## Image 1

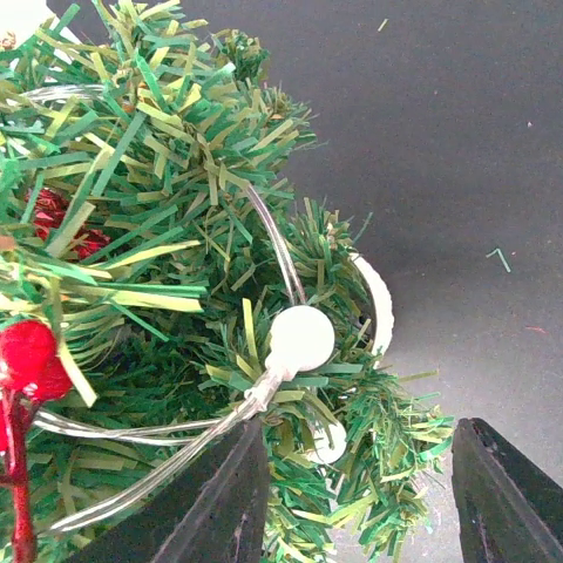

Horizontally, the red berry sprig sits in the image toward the left.
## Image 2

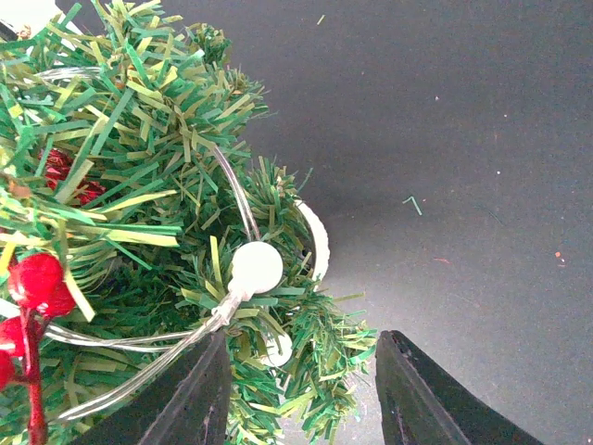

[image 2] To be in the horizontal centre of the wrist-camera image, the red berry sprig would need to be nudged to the right.
